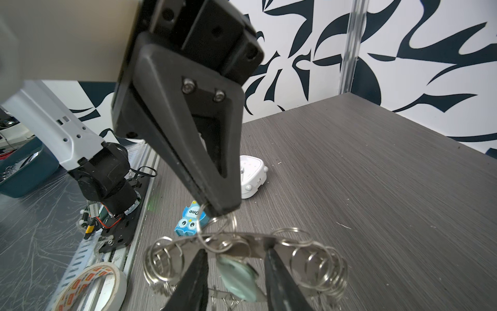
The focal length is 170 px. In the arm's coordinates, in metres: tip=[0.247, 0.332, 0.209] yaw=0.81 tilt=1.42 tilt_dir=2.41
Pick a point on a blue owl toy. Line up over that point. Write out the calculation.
Blue owl toy: pixel (185, 228)
Where the gripper would land: (235, 256)
Offset right in the image: about -0.126 m
Offset up in the image: about 0.145 m
Image right, in the arm's axes = (cos(yaw), sin(yaw)) = (cos(0.81), sin(0.81)) = (0.689, 0.724)
Image up, in the arm's axes = (-sin(yaw), cos(yaw)) = (-0.724, 0.689)
Move = offset right * image right + offset up * image up = -0.126 * (0.689, 0.724) + 0.145 * (-0.724, 0.689) = (-0.192, 0.009) m
Target = tip + move = (0.247, 0.332) + (-0.192, 0.009) = (0.055, 0.341) m
Distance to move = sqrt((-0.192)^2 + 0.009^2) = 0.192 m
Lined up to begin with (within 0.02 m)? 0.192 >= 0.02, so no
